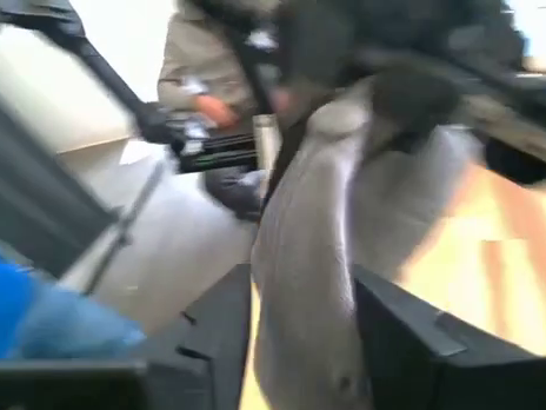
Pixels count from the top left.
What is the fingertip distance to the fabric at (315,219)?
About 1.9 cm.
